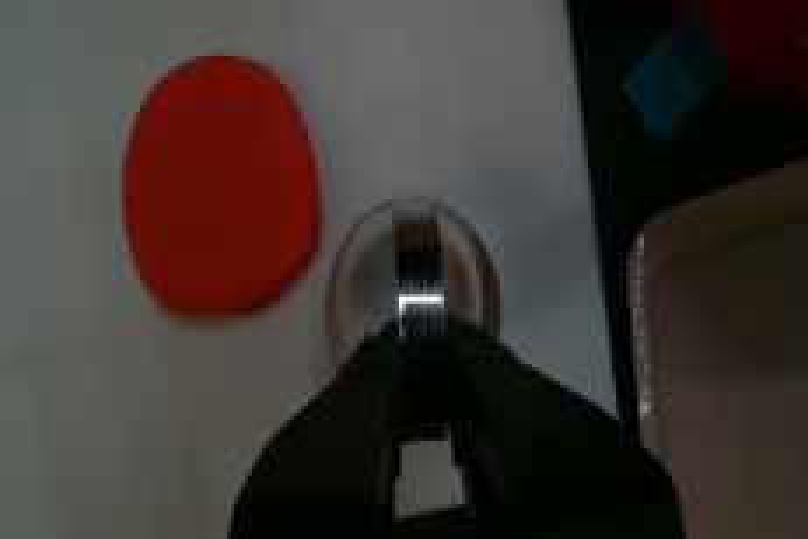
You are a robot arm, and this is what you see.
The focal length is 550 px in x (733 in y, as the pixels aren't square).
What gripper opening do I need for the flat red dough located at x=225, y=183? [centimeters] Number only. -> 7.9
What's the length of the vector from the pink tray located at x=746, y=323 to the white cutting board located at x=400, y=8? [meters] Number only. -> 0.180
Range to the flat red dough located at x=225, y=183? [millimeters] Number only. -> 218
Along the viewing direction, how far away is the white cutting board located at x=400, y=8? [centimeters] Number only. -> 21.7
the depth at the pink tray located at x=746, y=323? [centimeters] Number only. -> 23.6
